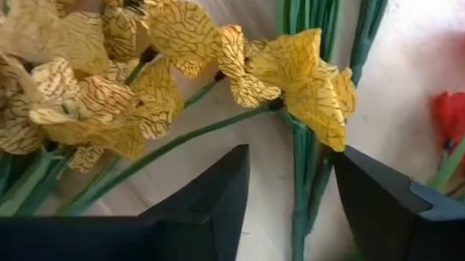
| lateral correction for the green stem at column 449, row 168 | right |
